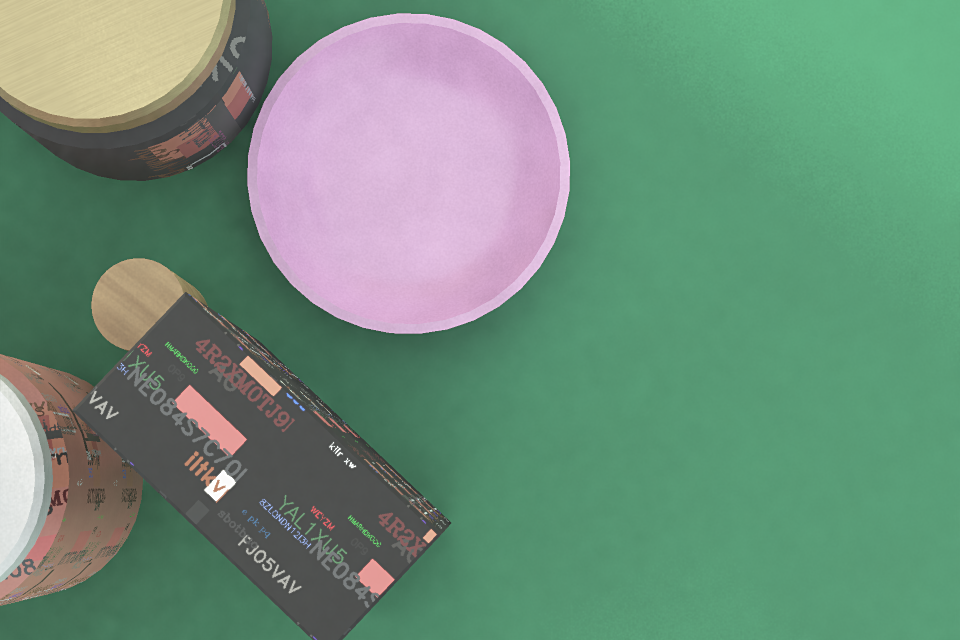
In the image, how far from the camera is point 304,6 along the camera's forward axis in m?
0.731

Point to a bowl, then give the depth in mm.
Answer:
[408, 173], 723 mm

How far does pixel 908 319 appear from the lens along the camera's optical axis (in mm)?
723

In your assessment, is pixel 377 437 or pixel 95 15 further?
pixel 377 437

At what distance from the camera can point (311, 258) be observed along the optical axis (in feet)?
2.342

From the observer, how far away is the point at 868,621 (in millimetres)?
716

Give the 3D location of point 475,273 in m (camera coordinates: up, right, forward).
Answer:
(0.015, -0.001, 0.716)

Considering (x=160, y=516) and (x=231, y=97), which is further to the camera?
(x=160, y=516)

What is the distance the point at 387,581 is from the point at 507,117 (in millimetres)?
224

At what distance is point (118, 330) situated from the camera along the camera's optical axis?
66.1 centimetres

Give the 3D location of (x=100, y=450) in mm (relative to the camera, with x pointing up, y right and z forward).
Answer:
(-37, -106, 640)

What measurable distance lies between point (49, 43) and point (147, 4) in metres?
0.029

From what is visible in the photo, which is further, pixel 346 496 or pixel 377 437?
pixel 377 437

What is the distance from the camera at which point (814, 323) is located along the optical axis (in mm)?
723

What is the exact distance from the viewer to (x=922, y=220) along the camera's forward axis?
2.380 ft

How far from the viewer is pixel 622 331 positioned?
723mm

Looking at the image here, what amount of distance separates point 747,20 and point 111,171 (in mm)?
206

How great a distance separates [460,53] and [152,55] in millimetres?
119
